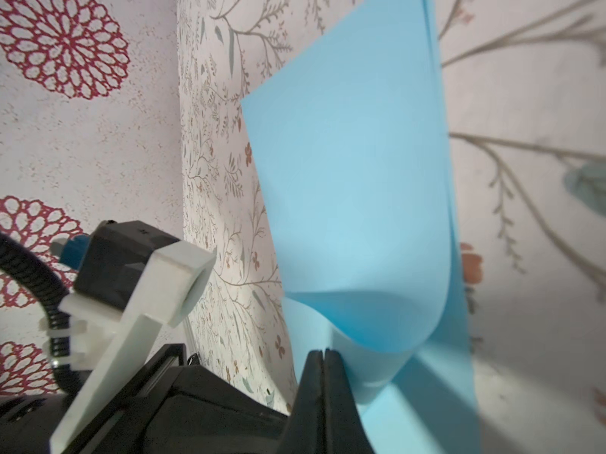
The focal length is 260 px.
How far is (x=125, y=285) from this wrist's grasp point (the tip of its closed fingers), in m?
0.091

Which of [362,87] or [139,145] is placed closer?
[362,87]

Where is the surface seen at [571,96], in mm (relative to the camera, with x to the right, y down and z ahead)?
(53, -24, 45)

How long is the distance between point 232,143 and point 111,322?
16.3 centimetres

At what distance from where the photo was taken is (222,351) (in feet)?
1.084

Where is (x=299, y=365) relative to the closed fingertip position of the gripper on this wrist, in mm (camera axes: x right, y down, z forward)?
(-9, 29, 59)

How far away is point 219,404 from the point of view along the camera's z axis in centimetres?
14.1

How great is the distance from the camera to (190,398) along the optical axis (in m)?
0.138

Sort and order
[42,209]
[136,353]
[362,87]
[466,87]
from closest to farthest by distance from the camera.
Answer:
[466,87] → [362,87] → [136,353] → [42,209]

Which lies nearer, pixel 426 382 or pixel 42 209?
pixel 426 382

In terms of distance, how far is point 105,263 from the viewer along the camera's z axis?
0.118 metres

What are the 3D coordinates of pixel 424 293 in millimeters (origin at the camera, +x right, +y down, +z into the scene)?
(38, 19, 77)

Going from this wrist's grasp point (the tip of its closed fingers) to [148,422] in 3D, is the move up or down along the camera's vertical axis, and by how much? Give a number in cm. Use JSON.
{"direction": "down", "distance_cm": 3.4}

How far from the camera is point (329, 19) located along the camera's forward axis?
0.104 metres

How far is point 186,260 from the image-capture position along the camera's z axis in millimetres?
122

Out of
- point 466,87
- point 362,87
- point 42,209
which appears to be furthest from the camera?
point 42,209

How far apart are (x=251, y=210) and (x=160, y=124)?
0.481 meters

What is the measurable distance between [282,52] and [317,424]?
0.527 feet

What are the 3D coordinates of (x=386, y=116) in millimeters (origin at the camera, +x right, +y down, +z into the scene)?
(26, -32, 76)

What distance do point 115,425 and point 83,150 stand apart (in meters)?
0.563

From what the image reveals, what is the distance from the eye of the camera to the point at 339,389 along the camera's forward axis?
73 mm

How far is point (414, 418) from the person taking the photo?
0.085 m

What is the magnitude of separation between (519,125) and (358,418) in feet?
0.248

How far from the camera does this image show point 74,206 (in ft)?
1.777

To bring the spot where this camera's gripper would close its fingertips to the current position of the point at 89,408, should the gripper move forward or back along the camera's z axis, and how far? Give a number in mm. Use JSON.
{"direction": "forward", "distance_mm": 24}
